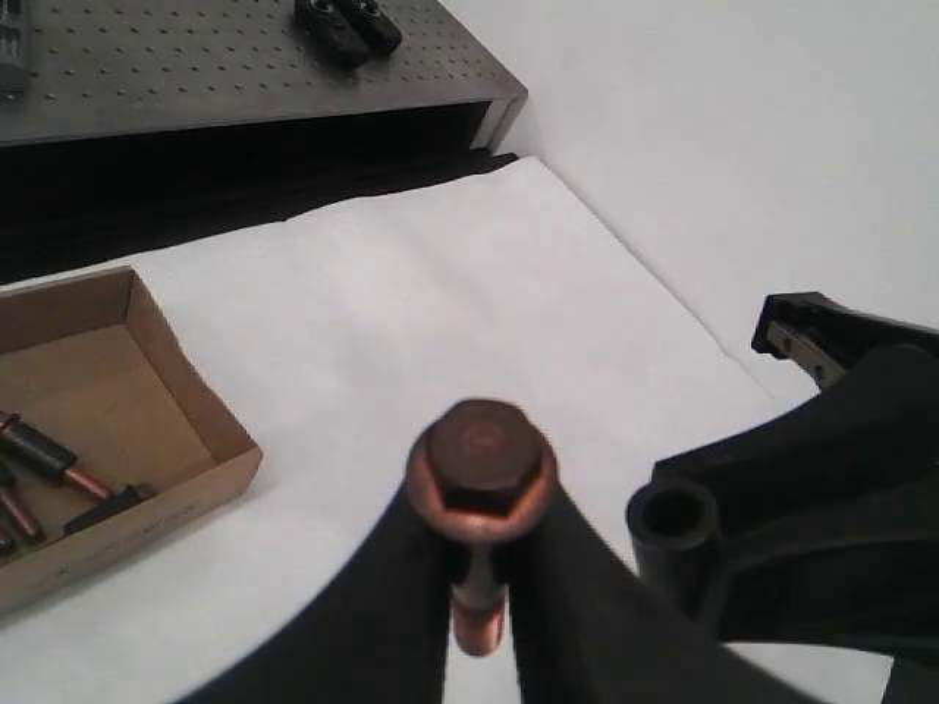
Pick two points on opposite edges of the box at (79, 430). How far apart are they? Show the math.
True size ~ 15.6 cm
Edges: (10, 292), (138, 548)
Size in the image = sqrt((138 - 10)**2 + (548 - 292)**2) = 286 px
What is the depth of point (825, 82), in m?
0.651
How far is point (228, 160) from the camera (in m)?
0.603
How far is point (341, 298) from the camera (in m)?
0.589
